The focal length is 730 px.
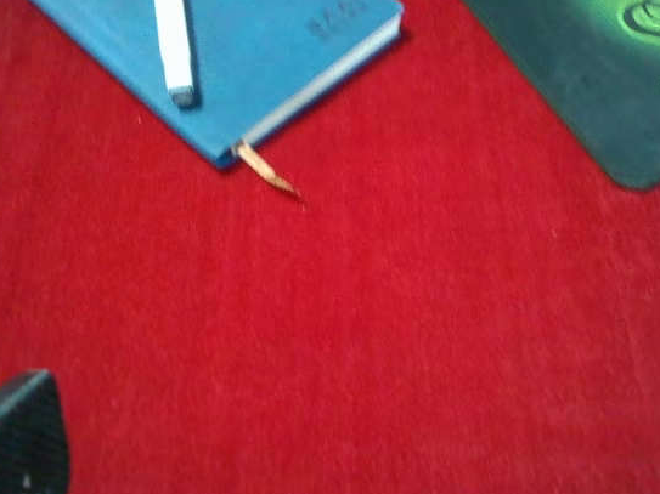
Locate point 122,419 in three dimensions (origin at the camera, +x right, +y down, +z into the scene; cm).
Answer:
(-3.1, 2.5, 11.1)

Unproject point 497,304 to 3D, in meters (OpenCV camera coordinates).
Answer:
(0.085, 0.029, 0.373)

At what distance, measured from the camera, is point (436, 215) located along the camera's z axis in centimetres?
39.7

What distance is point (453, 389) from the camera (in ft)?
1.148

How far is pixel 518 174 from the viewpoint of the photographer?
412 mm

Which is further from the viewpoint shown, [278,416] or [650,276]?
[650,276]

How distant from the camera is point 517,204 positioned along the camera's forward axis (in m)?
0.402

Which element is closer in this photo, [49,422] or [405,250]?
[49,422]

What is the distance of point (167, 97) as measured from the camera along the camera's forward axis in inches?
16.14

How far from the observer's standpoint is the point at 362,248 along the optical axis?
0.385 m

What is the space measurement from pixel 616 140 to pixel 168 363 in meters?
0.277

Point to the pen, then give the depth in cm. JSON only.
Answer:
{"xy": [171, 24], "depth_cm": 42.5}

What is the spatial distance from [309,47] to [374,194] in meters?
0.101

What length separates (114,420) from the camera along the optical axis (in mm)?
108

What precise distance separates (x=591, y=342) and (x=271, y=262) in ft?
0.539

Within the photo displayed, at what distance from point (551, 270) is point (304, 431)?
0.153m

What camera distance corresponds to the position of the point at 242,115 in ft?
1.335

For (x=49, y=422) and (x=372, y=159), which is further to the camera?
(x=372, y=159)
